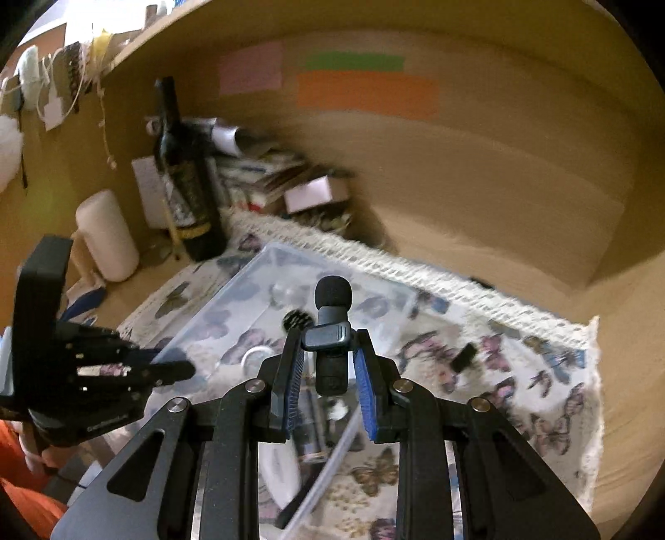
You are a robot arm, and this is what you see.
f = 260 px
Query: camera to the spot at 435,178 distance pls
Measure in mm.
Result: 312 mm
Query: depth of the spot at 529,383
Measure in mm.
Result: 206 mm
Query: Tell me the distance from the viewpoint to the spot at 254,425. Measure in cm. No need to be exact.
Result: 6 cm
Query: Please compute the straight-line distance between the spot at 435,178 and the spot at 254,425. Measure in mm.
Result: 350 mm
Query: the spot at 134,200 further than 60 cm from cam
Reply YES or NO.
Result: NO
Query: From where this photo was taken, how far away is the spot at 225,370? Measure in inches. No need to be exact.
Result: 9 in
